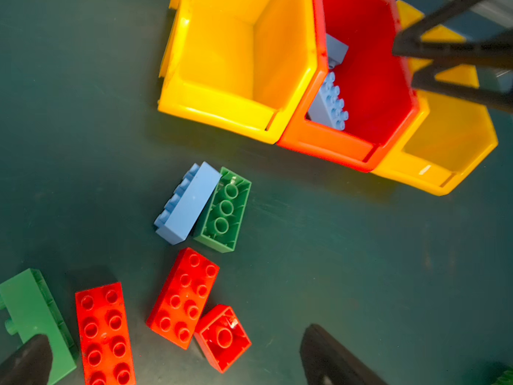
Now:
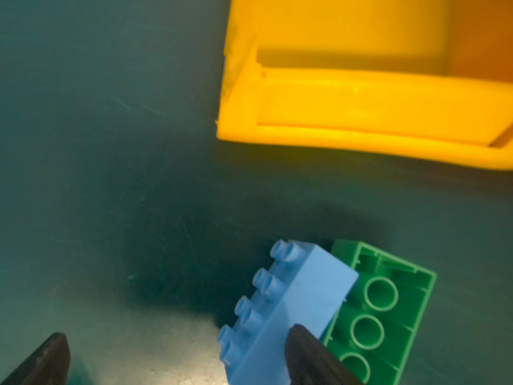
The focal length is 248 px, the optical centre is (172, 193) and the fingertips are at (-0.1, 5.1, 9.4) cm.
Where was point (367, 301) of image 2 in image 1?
[226, 195]
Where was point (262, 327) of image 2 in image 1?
[179, 200]
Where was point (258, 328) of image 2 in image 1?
[177, 201]
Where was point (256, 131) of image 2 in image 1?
[178, 108]
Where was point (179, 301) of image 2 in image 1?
[129, 206]
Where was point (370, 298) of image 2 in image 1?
[227, 193]
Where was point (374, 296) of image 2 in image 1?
[229, 193]
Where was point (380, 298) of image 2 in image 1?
[231, 193]
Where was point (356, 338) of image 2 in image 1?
[222, 211]
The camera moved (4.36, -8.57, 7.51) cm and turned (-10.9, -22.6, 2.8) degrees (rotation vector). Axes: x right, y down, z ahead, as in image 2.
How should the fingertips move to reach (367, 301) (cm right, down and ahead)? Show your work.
Same point in image 1: (226, 195)
Lens distortion: small
Corrected for the turn = (226, 195) rotated by (10.9, 22.6, -2.8) degrees = (346, 136)
Disparity in y = 136 − 301 = -165 px
Pixels from centre = 136 − 193 = -57 px
Depth = (focal length × move down − pixels from centre × move ahead) ÷ disparity = (248 × (-8.57) − (-57) × 7.51) ÷ (-165) = (-2125.36 − (-428.07)) ÷ (-165) = -1697.29 ÷ (-165) = 10.3 cm
Right of the camera ≈ 8.2 cm
Down from the camera ≈ 4.2 cm
From the fingertips = (right, down, depth) − fingertips = (8.2, 4.2, 10.3) − (-0.1, 5.1, 9.4) = (8.3, -0.9, 0.9) cm
Between the fingers? no
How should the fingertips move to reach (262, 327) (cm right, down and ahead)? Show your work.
Same point in image 1: (179, 200)
Lens distortion: small
Corrected for the turn = (179, 200) rotated by (10.9, 22.6, -2.8) degrees = (284, 147)
Disparity in y = 147 − 327 = -180 px
Pixels from centre = 147 − 193 = -46 px
Depth = (focal length × move down − pixels from centre × move ahead) ÷ disparity = (248 × (-8.57) − (-46) × 7.51) ÷ (-180) = (-2125.36 − (-345.46)) ÷ (-180) = -1779.9 ÷ (-180) = 9.9 cm
Right of the camera ≈ 3.6 cm
Down from the camera ≈ 5.0 cm
From the fingertips = (right, down, depth) − fingertips = (3.6, 5.0, 9.9) − (-0.1, 5.1, 9.4) = (3.7, -0.1, 0.5) cm
Between the fingers? maybe
